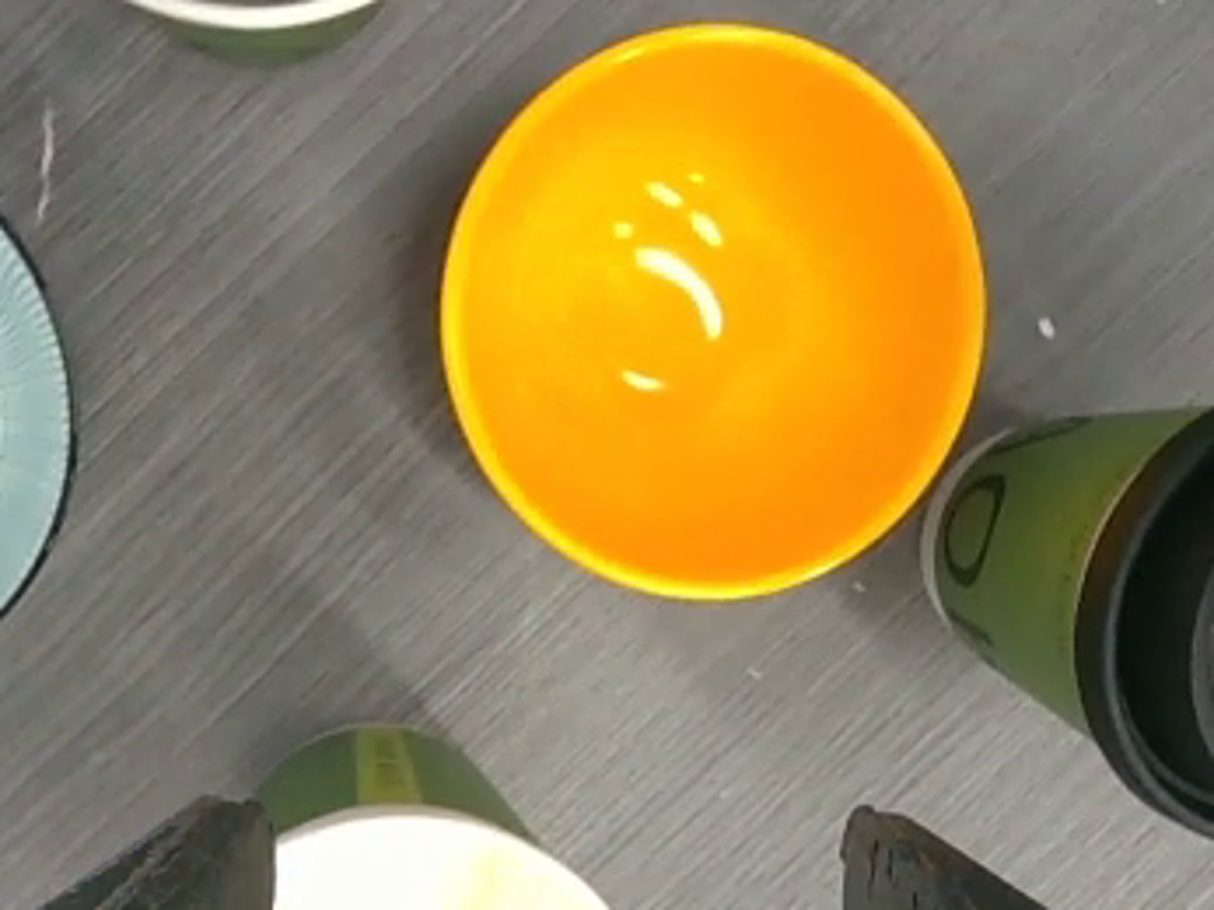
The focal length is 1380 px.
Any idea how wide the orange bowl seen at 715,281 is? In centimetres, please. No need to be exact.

11 cm

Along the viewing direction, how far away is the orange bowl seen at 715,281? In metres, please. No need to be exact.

0.31 m

